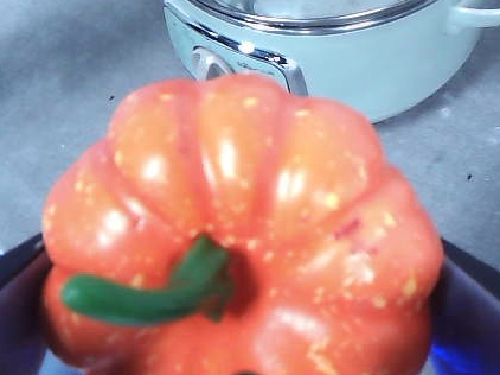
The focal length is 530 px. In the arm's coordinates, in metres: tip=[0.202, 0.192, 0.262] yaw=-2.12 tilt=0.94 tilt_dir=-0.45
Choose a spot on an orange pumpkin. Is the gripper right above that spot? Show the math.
Orange pumpkin: at (241, 248)
Where the gripper would land: (237, 236)
Offset right in the image ~ 0.006 m
Offset up in the image ~ -0.017 m
Image right, in the arm's axes = (cos(yaw), sin(yaw)) = (cos(-2.12), sin(-2.12)) = (-0.522, -0.853)
Image up, in the arm's axes = (-sin(yaw), cos(yaw)) = (0.853, -0.522)
Move = offset right * image right + offset up * image up = 0.006 * (-0.522, -0.853) + (-0.017) * (0.853, -0.522) = (-0.018, 0.004) m
New position = tip + move = (0.202, 0.192) + (-0.018, 0.004) = (0.184, 0.196) m
Distance to move = sqrt((-0.018)**2 + 0.004**2) = 0.018 m
Lined up (within 0.02 m)? 0.018 < 0.02, so yes
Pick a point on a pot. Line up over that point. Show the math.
Pot: at (347, 29)
Where the gripper would land: (237, 236)
Offset right in the image ~ 0.049 m
Offset up in the image ~ 0.169 m
Image right, in the arm's axes = (cos(yaw), sin(yaw)) = (cos(-2.12), sin(-2.12)) = (-0.522, -0.853)
Image up, in the arm's axes = (-sin(yaw), cos(yaw)) = (0.853, -0.522)
Move = offset right * image right + offset up * image up = 0.049 * (-0.522, -0.853) + 0.169 * (0.853, -0.522) = (0.119, -0.130) m
New position = tip + move = (0.202, 0.192) + (0.119, -0.130) = (0.321, 0.062) m
Distance to move = sqrt(0.119**2 + (-0.130)**2) = 0.176 m
Lined up before moving (within 0.02 m)? 0.176 >= 0.02, so no
